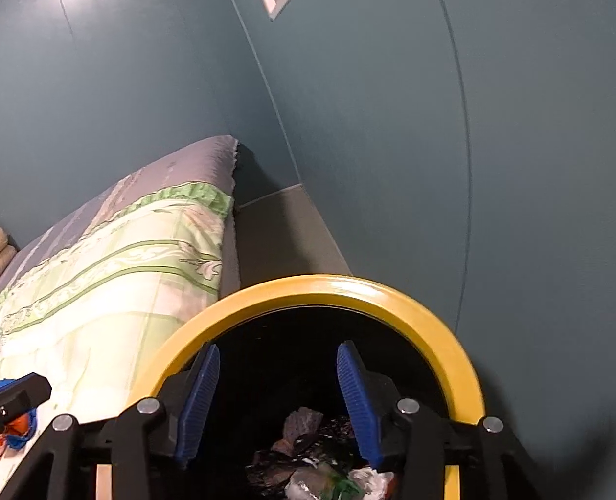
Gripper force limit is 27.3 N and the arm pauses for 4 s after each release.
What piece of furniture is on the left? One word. Bed
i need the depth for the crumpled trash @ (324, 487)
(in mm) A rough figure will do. 246
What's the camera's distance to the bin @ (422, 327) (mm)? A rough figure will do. 202
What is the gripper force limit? 27.3 N
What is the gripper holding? Nothing
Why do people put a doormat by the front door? It lets people wipe dirt off their shoes before coming inside.
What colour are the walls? Blue-grey
